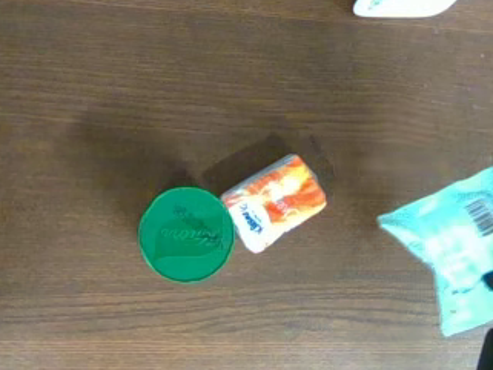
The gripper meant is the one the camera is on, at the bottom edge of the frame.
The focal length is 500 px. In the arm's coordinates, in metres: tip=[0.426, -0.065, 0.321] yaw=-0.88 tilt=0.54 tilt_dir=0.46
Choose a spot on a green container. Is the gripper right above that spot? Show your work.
Green container: at (185, 223)
Where the gripper would land: (184, 256)
Offset right in the image ~ 0.000 m
Offset up in the image ~ 0.022 m
Image right, in the arm's axes = (cos(yaw), sin(yaw)) = (cos(-0.88), sin(-0.88)) = (0.637, -0.771)
Image up, in the arm's axes = (-sin(yaw), cos(yaw)) = (0.771, 0.637)
Move = offset right * image right + offset up * image up = 0.000 * (0.637, -0.771) + 0.022 * (0.771, 0.637) = (0.017, 0.014) m
New position = tip + move = (0.426, -0.065) + (0.017, 0.014) = (0.443, -0.051) m
Length of the move = sqrt(0.017**2 + 0.014**2) = 0.022 m
Lined up (within 0.02 m)? 0.022 >= 0.02, so no
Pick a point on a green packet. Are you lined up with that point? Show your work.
Green packet: at (452, 227)
Where the gripper would land: (184, 256)
Offset right in the image ~ 0.180 m
Offset up in the image ~ 0.021 m
Image right, in the arm's axes = (cos(yaw), sin(yaw)) = (cos(-0.88), sin(-0.88)) = (0.637, -0.771)
Image up, in the arm's axes = (-sin(yaw), cos(yaw)) = (0.771, 0.637)
Move = offset right * image right + offset up * image up = 0.180 * (0.637, -0.771) + 0.021 * (0.771, 0.637) = (0.131, -0.125) m
New position = tip + move = (0.426, -0.065) + (0.131, -0.125) = (0.557, -0.190) m
Length of the move = sqrt(0.131**2 + (-0.125)**2) = 0.181 m
Lined up (within 0.02 m)? 0.181 >= 0.02, so no
